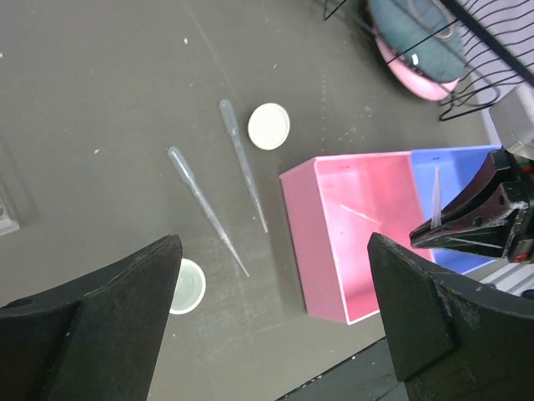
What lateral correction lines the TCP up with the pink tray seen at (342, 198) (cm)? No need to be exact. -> 9 centimetres to the right, approximately.
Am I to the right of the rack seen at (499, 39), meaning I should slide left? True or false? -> False
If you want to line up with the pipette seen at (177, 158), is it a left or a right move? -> I'd say left.
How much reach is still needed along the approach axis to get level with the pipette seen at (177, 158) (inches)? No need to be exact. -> 6 inches more.
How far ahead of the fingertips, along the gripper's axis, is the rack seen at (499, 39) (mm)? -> Around 321 millimetres to go.
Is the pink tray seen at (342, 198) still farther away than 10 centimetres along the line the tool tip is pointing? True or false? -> True
